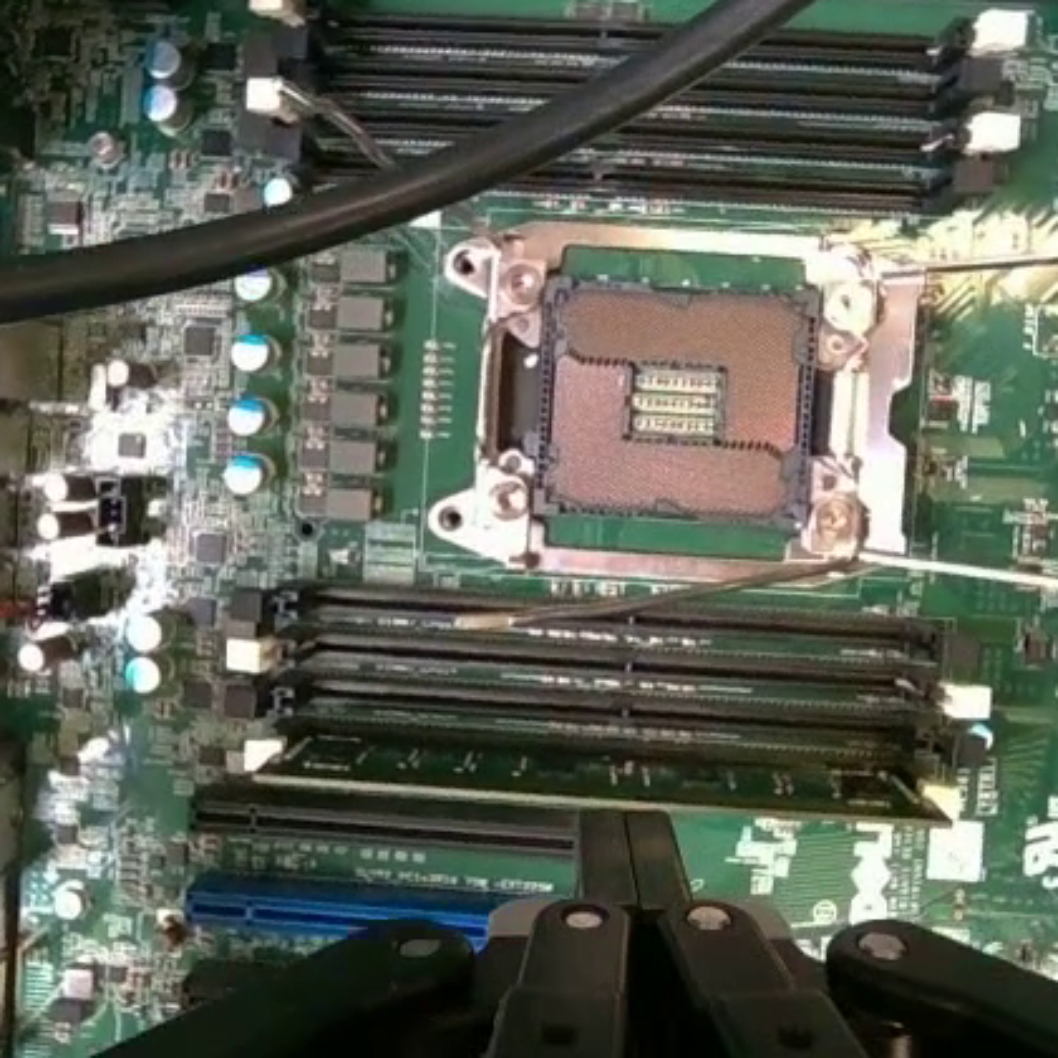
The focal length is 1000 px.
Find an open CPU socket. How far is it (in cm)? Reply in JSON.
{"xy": [688, 394], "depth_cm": 21.7}
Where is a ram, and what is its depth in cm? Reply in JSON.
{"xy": [600, 767], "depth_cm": 20.9}
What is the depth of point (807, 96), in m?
0.211
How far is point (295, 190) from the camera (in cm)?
21.5
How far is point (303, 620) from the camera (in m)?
0.221
